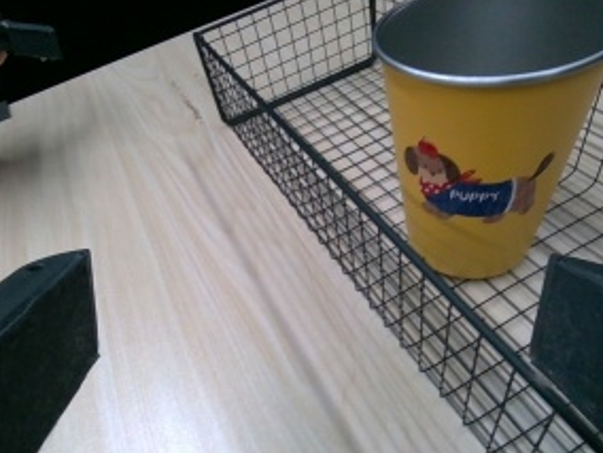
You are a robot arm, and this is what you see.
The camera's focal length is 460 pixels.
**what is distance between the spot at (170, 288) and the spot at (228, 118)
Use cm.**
About 16.6 centimetres.

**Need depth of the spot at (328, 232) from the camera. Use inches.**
10.7 inches, roughly.

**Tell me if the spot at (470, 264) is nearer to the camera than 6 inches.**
No

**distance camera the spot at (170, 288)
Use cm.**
Around 26.2 centimetres.

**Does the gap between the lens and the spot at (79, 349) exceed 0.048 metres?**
Yes

